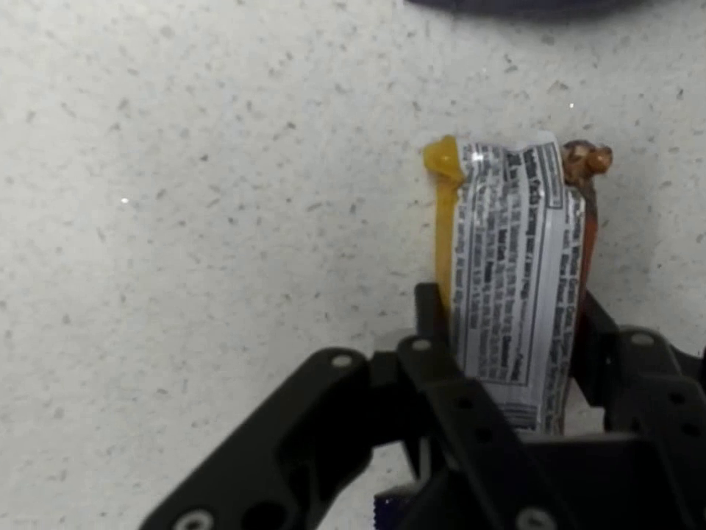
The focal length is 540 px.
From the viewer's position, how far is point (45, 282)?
160mm

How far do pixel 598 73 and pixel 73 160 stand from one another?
0.148 m

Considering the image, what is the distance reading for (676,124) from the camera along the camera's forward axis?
0.511 ft

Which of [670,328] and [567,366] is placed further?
[670,328]

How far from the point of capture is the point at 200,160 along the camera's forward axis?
0.495 feet

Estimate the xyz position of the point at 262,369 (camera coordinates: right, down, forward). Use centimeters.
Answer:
(-2.8, 3.3, 17.4)

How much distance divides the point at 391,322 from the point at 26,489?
127mm

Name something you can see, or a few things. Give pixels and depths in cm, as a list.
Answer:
- yellow-and-silver wrapped bar [512, 244]: 13.5 cm

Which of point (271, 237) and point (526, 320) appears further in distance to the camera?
point (271, 237)

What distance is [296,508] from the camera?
0.276 feet

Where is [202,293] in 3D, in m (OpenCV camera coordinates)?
(-0.044, 0.008, 0.164)

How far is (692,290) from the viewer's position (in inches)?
6.89

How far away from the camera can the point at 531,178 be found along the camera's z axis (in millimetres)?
133

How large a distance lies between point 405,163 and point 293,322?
60mm

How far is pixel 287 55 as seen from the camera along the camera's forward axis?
143mm

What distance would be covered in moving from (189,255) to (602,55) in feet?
0.434

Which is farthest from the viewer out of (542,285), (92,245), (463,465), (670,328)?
(670,328)

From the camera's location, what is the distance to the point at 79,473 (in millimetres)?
181
